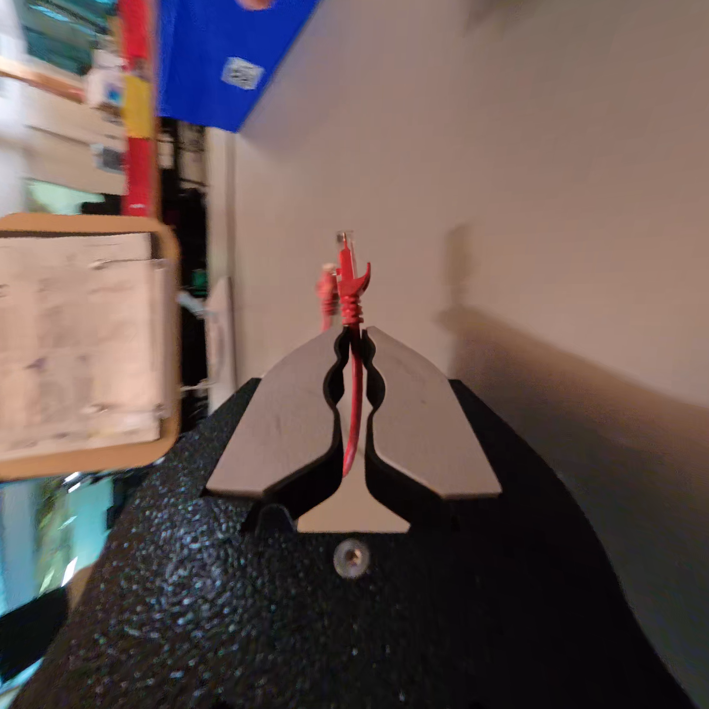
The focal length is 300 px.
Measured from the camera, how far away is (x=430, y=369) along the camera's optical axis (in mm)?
99

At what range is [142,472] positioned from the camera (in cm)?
243.5

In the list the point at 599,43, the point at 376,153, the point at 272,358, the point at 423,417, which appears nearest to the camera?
the point at 423,417

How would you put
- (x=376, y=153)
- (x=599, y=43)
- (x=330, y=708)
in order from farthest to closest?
(x=376, y=153) > (x=599, y=43) > (x=330, y=708)

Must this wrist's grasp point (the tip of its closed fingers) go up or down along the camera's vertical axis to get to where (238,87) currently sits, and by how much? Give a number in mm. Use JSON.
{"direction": "up", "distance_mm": 307}

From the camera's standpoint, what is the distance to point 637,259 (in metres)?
0.10

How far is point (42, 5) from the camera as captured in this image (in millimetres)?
4290

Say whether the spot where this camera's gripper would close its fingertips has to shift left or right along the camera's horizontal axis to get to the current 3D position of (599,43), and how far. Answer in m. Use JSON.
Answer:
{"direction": "right", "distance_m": 0.086}

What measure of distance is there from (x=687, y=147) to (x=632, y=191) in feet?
0.05

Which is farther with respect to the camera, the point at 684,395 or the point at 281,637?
the point at 684,395

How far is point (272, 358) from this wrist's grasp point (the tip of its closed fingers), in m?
0.23

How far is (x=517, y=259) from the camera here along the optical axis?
0.13m

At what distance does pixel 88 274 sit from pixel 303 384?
47.6cm

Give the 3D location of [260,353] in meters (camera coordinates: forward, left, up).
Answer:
(0.386, 0.122, 0.002)

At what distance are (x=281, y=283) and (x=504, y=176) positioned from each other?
24.5 centimetres

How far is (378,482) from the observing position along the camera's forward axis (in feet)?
0.24

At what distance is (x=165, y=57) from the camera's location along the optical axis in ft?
1.01

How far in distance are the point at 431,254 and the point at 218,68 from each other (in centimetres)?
35.9

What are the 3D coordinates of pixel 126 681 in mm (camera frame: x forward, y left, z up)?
(38, 29, -41)

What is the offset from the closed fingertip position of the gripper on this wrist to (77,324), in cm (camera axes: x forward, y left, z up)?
(25.2, 36.7, 2.9)

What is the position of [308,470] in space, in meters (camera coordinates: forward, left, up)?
(0.067, 0.010, -0.026)

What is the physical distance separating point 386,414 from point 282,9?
0.37 meters

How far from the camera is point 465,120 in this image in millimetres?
146

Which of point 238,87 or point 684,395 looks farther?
point 238,87

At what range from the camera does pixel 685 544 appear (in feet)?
0.29

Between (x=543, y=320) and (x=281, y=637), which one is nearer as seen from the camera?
(x=281, y=637)

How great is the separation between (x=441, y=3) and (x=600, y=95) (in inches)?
4.54
